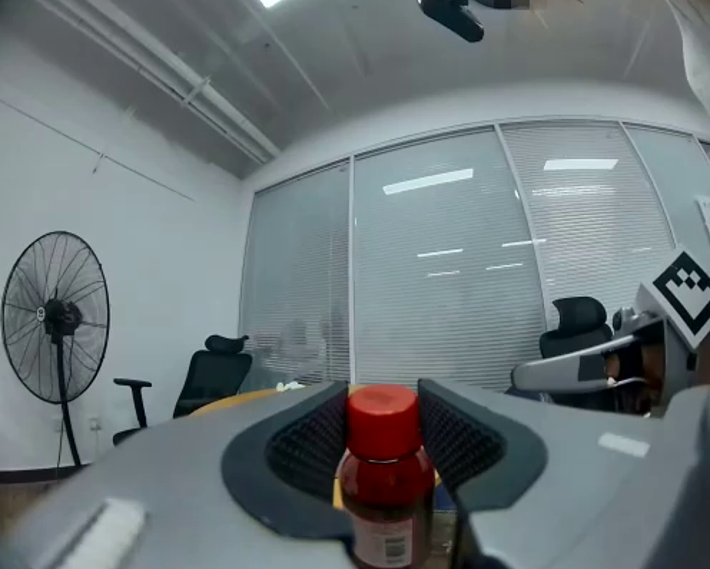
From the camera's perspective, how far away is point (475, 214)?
3.667 ft

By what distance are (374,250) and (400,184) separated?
50.2cm

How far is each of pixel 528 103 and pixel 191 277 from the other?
117.53 inches

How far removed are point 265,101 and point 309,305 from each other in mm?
2334

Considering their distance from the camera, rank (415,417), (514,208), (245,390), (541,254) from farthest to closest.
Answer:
(245,390) > (514,208) > (541,254) > (415,417)

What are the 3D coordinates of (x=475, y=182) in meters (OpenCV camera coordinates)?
(0.749, -0.648, 1.143)

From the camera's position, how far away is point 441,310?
3.688 ft

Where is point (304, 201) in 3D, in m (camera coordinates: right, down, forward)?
(-0.428, -0.679, 1.705)

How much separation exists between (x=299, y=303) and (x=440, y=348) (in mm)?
990

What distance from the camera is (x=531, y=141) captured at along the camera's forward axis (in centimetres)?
99.5

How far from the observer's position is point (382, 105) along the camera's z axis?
155.3 centimetres

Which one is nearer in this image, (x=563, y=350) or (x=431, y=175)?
(x=563, y=350)

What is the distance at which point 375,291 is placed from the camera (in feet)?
4.302

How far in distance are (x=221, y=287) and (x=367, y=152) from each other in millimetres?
1647

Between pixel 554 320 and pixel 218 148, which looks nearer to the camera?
pixel 554 320

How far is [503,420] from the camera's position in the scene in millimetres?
57

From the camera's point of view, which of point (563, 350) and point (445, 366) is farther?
point (445, 366)

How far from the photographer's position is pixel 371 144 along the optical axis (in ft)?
4.977

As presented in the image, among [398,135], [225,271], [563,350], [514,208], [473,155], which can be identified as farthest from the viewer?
[225,271]

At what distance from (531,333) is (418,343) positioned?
0.623 meters

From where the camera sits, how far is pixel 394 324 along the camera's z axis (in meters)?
1.227

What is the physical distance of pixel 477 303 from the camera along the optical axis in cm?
104.6

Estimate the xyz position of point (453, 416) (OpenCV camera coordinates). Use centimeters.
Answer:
(3.7, 5.3, 7.2)
